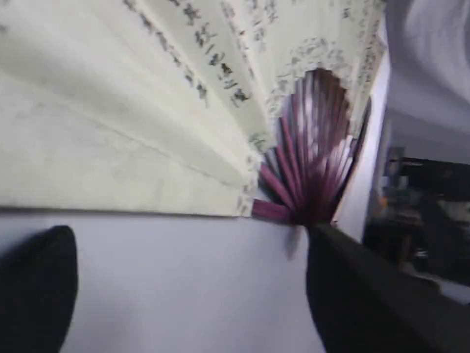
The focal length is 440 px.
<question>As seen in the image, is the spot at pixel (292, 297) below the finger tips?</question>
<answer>yes</answer>
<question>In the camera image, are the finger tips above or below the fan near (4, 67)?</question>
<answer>below</answer>
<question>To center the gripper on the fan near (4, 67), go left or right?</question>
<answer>left</answer>
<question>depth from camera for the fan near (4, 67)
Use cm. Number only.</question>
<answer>9.8</answer>
